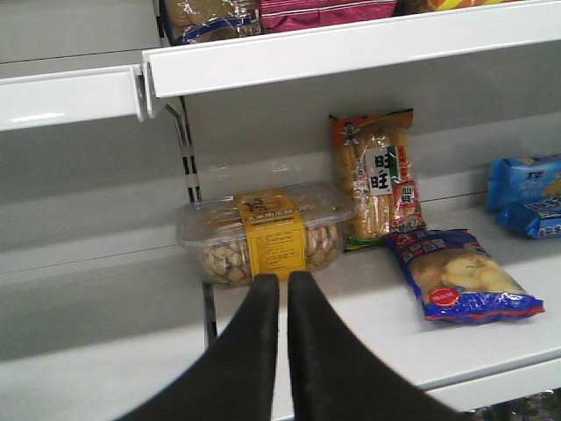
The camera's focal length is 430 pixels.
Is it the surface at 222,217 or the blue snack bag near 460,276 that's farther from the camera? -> surface at 222,217
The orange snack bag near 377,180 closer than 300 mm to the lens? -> no
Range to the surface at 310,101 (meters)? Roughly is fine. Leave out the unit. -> 0.66
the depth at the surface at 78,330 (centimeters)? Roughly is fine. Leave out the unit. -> 53
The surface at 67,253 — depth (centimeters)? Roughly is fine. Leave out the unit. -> 66
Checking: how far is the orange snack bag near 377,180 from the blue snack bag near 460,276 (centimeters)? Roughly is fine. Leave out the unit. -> 20
